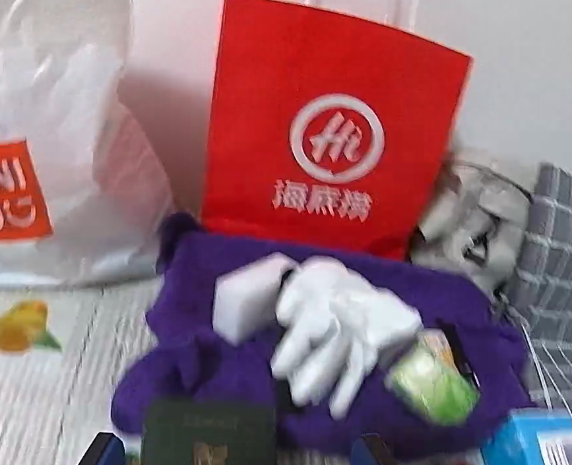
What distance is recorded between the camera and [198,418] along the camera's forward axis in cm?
20.8

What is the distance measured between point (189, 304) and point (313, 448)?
15.4 cm

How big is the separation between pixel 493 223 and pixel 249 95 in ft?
1.004

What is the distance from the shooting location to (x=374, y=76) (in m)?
0.335

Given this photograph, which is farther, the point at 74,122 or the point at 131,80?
the point at 131,80

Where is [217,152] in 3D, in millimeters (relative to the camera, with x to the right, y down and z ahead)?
(-60, -75, 366)

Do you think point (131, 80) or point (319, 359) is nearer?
point (319, 359)

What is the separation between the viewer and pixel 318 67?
32.7 cm

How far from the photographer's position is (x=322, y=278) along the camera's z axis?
32.5cm

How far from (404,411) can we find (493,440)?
89mm

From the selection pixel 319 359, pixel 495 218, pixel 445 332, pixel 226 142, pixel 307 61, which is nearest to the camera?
pixel 319 359

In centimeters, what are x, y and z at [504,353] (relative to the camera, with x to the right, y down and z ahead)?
(22.8, 10.8, 36.2)

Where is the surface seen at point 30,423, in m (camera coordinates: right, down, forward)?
(-0.188, 0.131, 0.229)

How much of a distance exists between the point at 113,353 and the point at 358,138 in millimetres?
285

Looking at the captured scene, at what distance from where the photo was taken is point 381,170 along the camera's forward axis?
386mm

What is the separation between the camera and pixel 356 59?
32.6cm

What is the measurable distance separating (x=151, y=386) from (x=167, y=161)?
30.1 cm

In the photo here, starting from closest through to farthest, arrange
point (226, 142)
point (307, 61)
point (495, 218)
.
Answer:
point (307, 61) → point (226, 142) → point (495, 218)

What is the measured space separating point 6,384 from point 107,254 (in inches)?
5.66

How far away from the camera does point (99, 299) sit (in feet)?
1.132

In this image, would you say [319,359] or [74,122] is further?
[319,359]

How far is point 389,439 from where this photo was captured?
0.259 metres

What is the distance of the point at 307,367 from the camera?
29.3cm
